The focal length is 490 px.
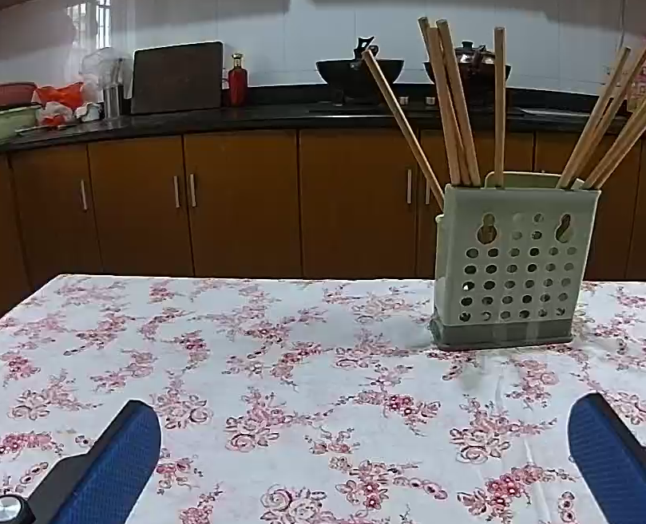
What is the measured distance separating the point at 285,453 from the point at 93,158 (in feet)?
5.027

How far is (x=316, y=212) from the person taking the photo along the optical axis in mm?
1541

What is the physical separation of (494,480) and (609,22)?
220.0cm

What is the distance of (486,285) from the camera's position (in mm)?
381

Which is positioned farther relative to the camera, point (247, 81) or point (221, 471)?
point (247, 81)

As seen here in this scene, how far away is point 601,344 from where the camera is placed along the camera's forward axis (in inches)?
15.29

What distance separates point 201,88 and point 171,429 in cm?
185.2

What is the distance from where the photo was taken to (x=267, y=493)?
9.94 inches

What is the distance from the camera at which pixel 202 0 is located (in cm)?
185.1

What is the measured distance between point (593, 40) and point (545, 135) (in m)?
0.811

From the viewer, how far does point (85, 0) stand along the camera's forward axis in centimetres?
187.6

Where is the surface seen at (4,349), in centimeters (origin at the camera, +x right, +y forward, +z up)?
(-30.0, 38.6, -8.1)

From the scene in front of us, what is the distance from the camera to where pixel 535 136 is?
1.406 m

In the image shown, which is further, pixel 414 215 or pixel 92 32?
pixel 92 32

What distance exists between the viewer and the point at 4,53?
197.5 centimetres

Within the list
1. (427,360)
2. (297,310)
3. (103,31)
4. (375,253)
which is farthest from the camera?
(103,31)

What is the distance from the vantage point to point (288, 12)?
1844 millimetres

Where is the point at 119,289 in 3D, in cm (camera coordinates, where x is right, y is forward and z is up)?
(-23.3, 52.8, -3.2)

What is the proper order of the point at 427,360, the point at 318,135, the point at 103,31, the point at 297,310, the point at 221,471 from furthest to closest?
1. the point at 103,31
2. the point at 318,135
3. the point at 297,310
4. the point at 427,360
5. the point at 221,471

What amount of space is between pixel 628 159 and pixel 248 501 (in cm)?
162.3

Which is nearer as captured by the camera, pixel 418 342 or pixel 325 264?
pixel 418 342

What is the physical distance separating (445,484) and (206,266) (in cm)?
146.2

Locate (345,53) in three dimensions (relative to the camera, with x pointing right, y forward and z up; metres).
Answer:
(0.080, 1.880, 0.851)
